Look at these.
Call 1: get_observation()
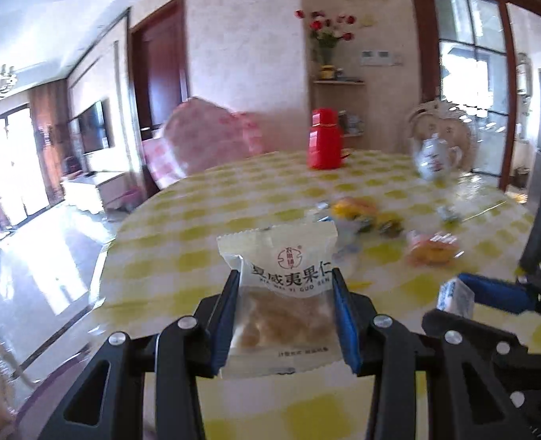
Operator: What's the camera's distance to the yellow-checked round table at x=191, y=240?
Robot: Approximately 20.1 inches
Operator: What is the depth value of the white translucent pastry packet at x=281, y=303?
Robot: Approximately 4.1 inches
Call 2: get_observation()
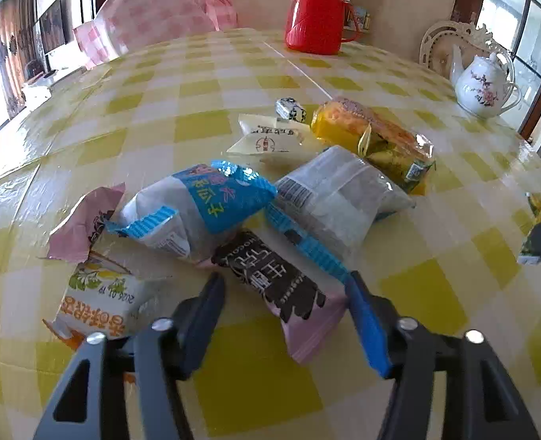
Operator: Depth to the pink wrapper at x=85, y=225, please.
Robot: Approximately 4.5 inches
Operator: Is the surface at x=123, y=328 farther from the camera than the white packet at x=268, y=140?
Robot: Nope
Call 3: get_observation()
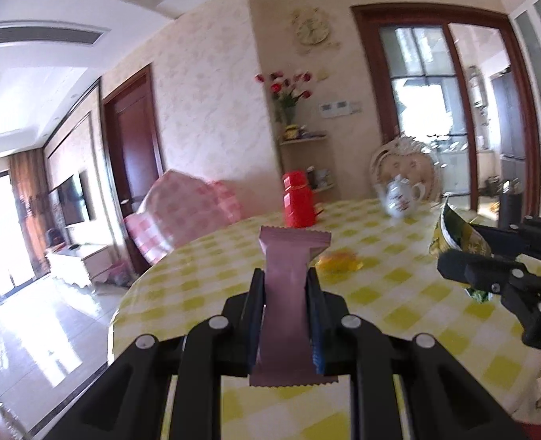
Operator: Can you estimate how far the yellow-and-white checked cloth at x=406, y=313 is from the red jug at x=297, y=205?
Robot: Approximately 26.4 inches
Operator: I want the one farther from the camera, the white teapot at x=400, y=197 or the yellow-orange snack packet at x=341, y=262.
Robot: The white teapot
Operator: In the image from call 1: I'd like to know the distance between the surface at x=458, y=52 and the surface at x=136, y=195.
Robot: Approximately 142.1 inches
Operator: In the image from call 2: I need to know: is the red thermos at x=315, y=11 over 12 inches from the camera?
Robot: Yep
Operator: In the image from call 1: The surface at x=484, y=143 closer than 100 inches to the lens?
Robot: Yep
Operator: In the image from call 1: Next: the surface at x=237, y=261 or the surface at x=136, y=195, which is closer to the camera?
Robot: The surface at x=237, y=261
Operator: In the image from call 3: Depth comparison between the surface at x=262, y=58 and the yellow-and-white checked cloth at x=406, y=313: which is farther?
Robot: The surface at x=262, y=58
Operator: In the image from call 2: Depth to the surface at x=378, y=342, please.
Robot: Approximately 2.7 inches
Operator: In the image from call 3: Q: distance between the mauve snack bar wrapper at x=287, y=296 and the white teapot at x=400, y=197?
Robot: Approximately 34.9 inches
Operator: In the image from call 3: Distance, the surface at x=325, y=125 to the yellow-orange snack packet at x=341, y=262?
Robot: Approximately 55.8 inches
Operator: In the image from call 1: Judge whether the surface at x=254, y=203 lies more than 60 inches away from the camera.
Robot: Nope
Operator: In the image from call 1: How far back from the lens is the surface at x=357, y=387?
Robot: Approximately 8.0 inches
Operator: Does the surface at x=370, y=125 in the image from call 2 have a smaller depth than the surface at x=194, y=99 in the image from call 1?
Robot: Yep
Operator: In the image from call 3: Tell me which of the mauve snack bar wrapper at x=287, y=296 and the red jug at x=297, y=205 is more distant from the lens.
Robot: The red jug
